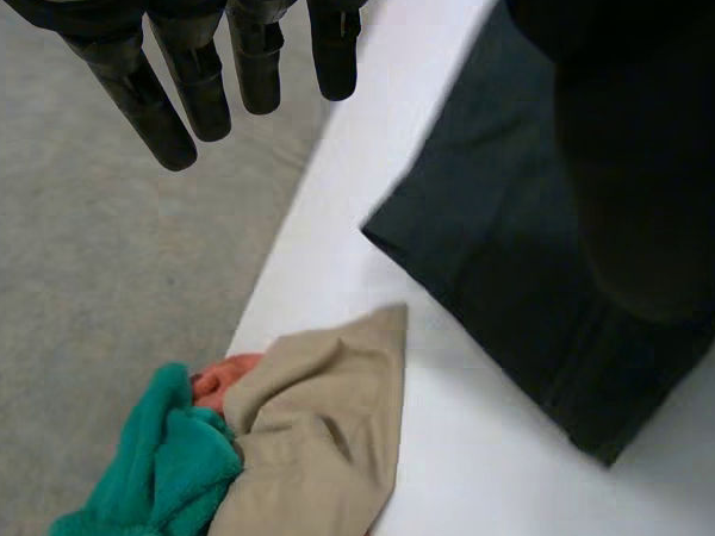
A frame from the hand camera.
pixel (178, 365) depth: 502 mm.
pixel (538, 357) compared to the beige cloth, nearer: Pixel (538, 357).
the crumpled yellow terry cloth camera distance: No crumpled yellow terry cloth in this image.
